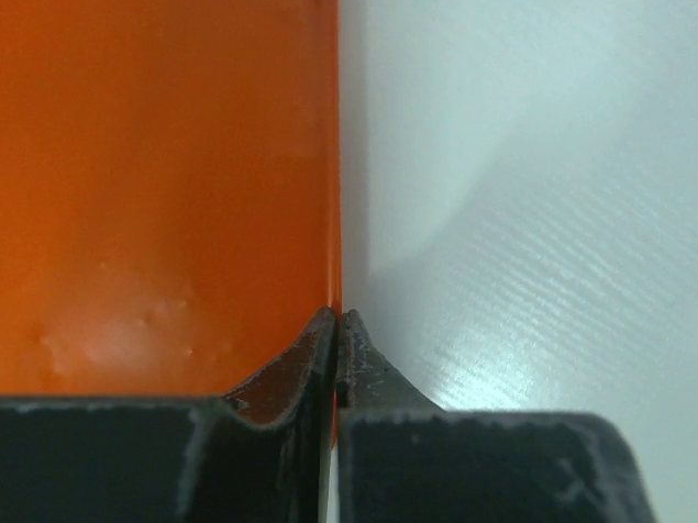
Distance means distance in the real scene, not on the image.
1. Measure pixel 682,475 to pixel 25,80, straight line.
~0.239 meters.
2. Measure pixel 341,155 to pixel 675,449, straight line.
~0.143 meters.
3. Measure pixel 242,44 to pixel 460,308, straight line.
~0.103 meters.
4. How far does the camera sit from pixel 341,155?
~0.145 meters.
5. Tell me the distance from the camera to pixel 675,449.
~0.149 meters.
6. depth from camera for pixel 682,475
~0.150 meters.
